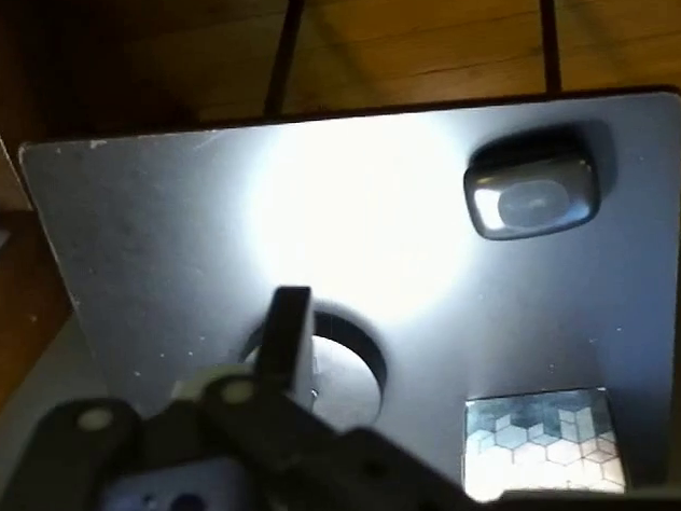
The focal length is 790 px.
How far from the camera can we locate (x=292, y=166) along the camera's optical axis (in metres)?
0.566

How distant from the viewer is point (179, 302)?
64.5 cm

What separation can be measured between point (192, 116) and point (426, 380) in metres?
0.815

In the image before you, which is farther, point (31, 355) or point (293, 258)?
point (31, 355)

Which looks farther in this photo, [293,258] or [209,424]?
[293,258]

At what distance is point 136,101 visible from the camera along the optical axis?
132.1 centimetres

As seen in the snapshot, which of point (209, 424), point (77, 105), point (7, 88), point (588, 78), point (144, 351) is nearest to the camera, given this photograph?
point (209, 424)

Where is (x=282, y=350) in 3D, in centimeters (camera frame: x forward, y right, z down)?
(13.0, -0.9, 1.6)

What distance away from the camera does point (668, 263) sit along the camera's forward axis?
22.05 inches

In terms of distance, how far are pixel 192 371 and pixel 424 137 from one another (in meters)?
0.293

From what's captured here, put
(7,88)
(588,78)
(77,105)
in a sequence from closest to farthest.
(7,88), (77,105), (588,78)

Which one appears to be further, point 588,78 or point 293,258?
point 588,78

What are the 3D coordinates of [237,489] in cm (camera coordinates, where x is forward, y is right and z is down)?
(11.6, -1.5, 3.4)

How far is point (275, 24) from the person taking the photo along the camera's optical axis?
121.2 cm

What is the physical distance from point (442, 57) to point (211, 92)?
379mm

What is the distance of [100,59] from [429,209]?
89.5cm

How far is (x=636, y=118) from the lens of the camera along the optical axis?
509mm

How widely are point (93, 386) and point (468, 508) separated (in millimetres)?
903

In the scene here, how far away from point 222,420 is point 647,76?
3.880ft

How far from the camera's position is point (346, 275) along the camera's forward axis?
608 mm

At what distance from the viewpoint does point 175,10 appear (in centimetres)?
122.4

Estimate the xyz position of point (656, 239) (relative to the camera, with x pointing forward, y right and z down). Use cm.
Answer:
(55.3, 22.5, -1.1)

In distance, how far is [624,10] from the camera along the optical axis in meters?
1.111
